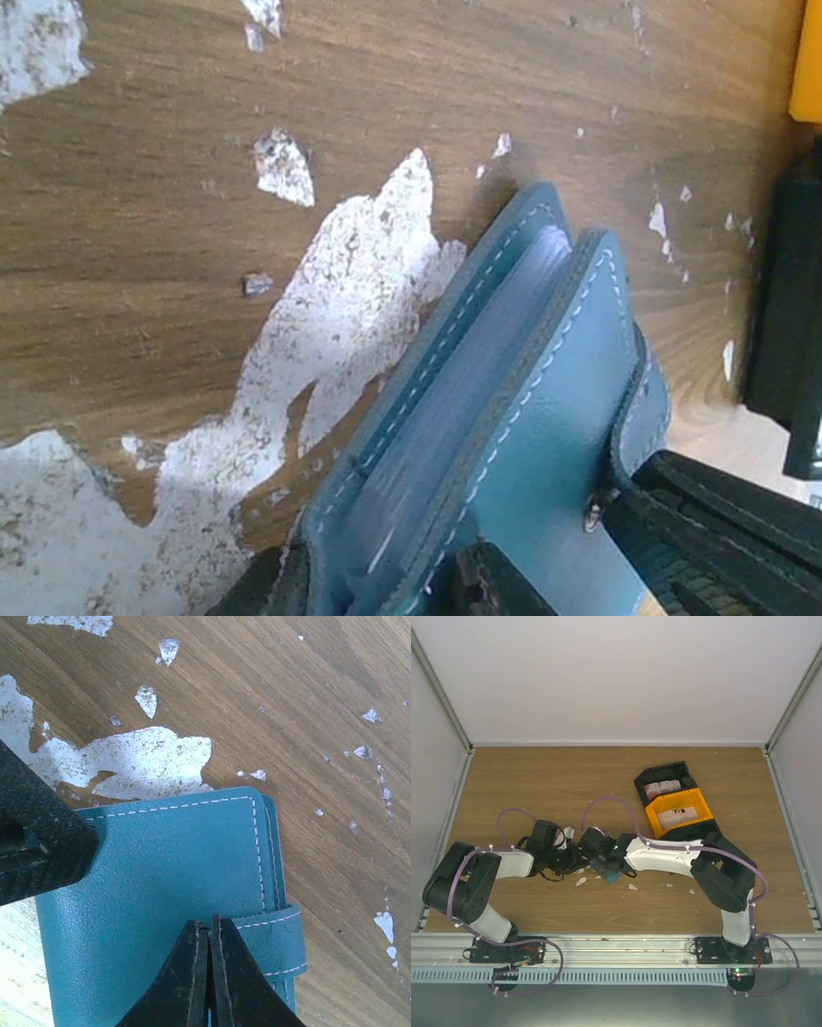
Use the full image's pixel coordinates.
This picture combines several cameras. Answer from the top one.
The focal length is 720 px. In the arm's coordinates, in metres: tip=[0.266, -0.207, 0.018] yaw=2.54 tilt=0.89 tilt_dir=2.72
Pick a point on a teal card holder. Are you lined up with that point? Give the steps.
Teal card holder: at (541, 432)
Spot straight below the gripper: (378, 588)
Gap right in the picture ~ 0.024 m
Gap up in the picture ~ 0.016 m
Picture right, in the arm's axes = (cos(yaw), sin(yaw)) = (cos(2.54), sin(2.54)) = (-0.824, 0.566)
Picture up, in the arm's axes = (-sin(yaw), cos(yaw)) = (-0.566, -0.824)
Move = gap right * picture right + gap up * picture up = 0.024 * (-0.824, 0.566) + 0.016 * (-0.566, -0.824) = (-0.029, 0.000) m
Goal = tip + move = (0.266, -0.207) + (-0.029, 0.000) = (0.237, -0.207) m
Length of the move = sqrt((-0.029)**2 + 0.000**2) = 0.029 m
Lined up (within 0.02 m)? 0.029 >= 0.02, so no
